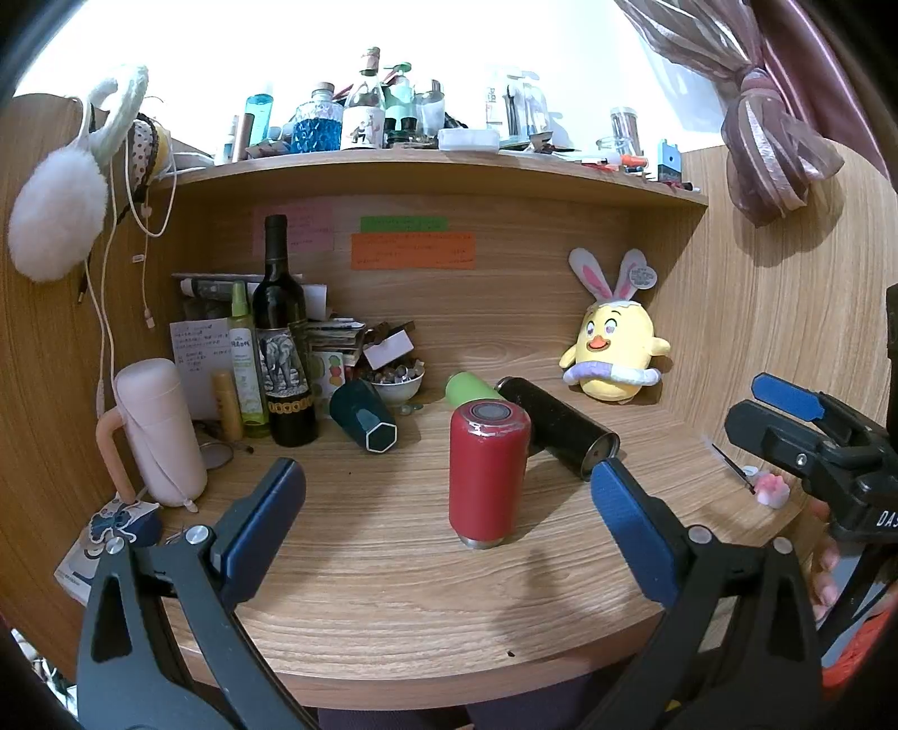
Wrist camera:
Width across the dark teal cup, please. In inches, please.
2.4 inches
